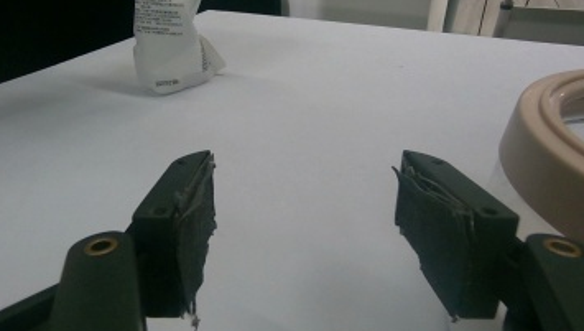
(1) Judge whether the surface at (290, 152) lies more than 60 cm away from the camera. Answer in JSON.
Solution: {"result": false}
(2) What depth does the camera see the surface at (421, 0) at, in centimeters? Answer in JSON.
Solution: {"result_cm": 156.0}
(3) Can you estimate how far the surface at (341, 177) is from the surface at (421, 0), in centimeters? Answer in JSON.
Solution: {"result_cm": 161.3}
